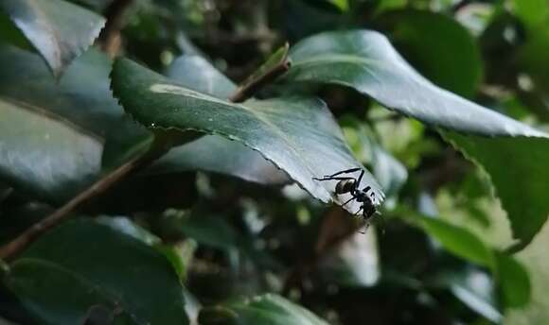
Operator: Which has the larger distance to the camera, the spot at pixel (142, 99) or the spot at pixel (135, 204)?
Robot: spot at pixel (135, 204)
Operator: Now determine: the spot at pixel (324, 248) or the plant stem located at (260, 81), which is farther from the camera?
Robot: spot at pixel (324, 248)
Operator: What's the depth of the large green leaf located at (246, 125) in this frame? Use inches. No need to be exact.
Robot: 9
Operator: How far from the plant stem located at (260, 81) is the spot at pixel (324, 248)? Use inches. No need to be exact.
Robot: 6
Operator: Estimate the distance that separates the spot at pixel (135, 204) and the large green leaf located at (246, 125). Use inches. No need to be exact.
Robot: 3
